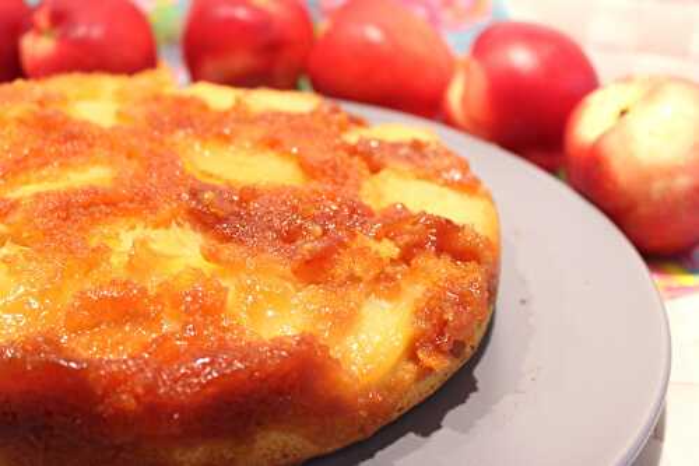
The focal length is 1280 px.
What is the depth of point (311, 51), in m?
0.625
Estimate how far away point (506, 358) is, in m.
0.443
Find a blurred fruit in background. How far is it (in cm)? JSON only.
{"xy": [520, 88], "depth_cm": 57.5}
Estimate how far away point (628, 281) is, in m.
0.468
